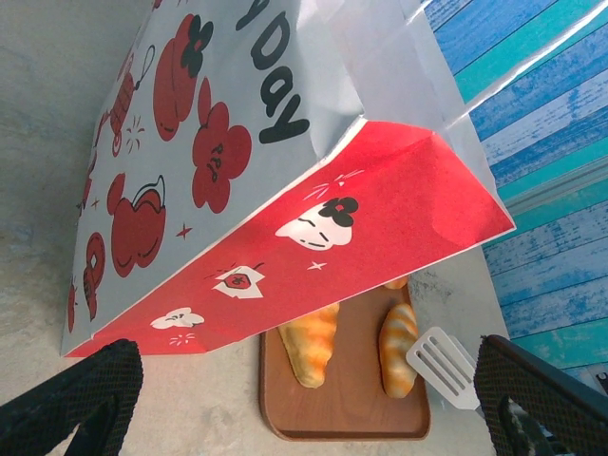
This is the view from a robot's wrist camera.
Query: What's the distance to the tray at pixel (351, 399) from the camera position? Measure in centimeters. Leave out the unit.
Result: 41.0
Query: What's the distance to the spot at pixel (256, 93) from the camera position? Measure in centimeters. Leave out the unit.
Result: 12.0
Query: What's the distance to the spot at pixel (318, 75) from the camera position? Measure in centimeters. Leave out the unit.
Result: 10.4
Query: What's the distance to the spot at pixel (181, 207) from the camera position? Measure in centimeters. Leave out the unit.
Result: 15.0
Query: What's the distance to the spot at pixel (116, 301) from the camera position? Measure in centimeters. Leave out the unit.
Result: 18.9
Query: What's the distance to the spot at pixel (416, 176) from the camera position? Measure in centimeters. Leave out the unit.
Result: 13.8
